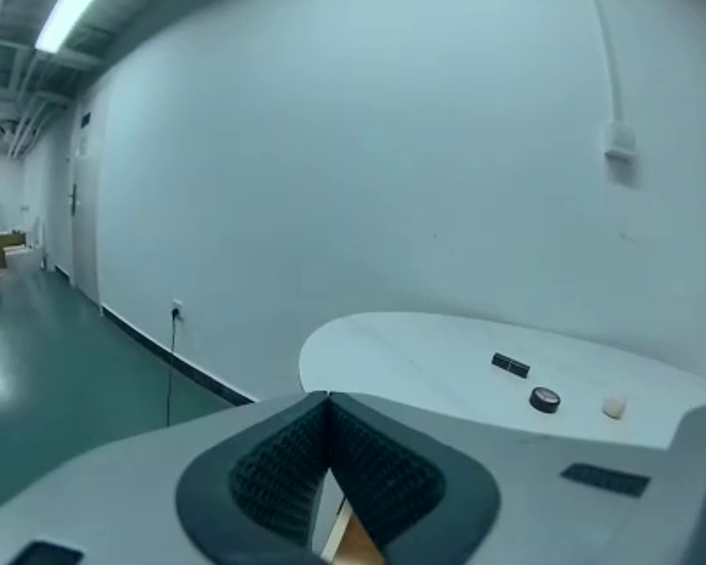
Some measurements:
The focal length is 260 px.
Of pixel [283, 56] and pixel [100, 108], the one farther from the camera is pixel [100, 108].
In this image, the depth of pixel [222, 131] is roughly 1.02 m.
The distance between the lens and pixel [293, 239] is 0.97 m.
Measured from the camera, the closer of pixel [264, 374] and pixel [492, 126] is pixel [492, 126].
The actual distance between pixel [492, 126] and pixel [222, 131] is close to 1.11 m.
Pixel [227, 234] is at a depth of 1.09 m.
